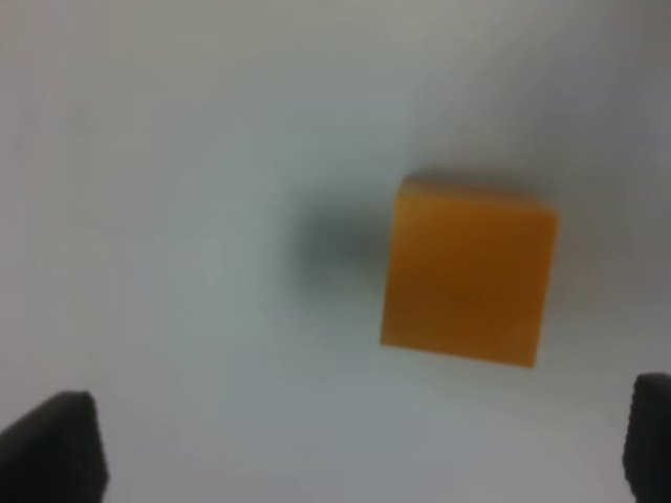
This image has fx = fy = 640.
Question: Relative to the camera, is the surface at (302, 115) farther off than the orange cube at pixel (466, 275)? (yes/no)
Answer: yes

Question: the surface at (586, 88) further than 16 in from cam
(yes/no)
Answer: no

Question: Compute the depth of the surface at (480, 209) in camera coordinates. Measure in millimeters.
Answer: 158 mm

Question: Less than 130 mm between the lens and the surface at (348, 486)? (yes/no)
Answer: no

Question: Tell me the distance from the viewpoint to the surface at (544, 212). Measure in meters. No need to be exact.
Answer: 0.16 m

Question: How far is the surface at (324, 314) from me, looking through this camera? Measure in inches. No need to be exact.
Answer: 8 in

